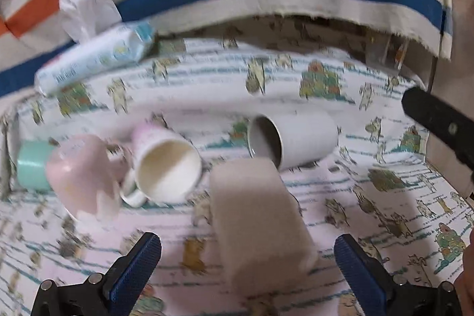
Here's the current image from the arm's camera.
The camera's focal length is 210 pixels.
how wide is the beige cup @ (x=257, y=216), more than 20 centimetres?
no
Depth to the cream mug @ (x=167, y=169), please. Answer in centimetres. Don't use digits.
twenty-seven centimetres
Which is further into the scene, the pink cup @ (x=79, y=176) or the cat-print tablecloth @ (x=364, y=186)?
the cat-print tablecloth
